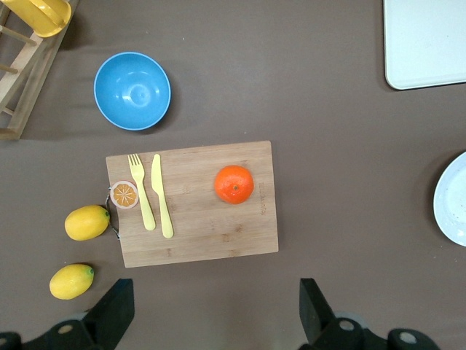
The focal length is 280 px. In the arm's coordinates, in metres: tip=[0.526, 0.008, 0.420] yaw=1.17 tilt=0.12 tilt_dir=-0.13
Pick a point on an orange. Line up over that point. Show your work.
Orange: pixel (234, 185)
Going straight down, the gripper lands at: (223, 171)
Offset right in the picture ≈ 0.018 m
Offset up in the picture ≈ -0.023 m
Picture right, in the arm's axes = (cos(yaw), sin(yaw)) = (cos(1.17), sin(1.17)) = (0.390, 0.921)
Picture up, in the arm's axes = (-sin(yaw), cos(yaw)) = (-0.921, 0.390)
Move = offset right × picture right + offset up × picture up = 0.018 × (0.390, 0.921) + (-0.023) × (-0.921, 0.390) = (0.028, 0.008) m
New position = tip + move = (0.526, 0.008) + (0.028, 0.008) = (0.554, 0.016) m
Distance to move = √(0.028² + 0.008²) = 0.029 m
Lined up to begin with (within 0.02 m)? 0.029 ≥ 0.02, so no
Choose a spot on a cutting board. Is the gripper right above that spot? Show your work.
Cutting board: pixel (214, 229)
Going straight down, the gripper lands at: (223, 171)
Offset right in the picture ≈ -0.023 m
Offset up in the picture ≈ -0.128 m
Picture right, in the arm's axes = (cos(yaw), sin(yaw)) = (cos(1.17), sin(1.17)) = (0.390, 0.921)
Picture up, in the arm's axes = (-sin(yaw), cos(yaw)) = (-0.921, 0.390)
Move = offset right × picture right + offset up × picture up = -0.023 × (0.390, 0.921) + (-0.128) × (-0.921, 0.390) = (0.109, -0.071) m
New position = tip + move = (0.526, 0.008) + (0.109, -0.071) = (0.635, -0.063) m
Distance to move = √(0.109² + (-0.071)²) = 0.130 m
Lined up (within 0.02 m)? 0.130 ≥ 0.02, so no
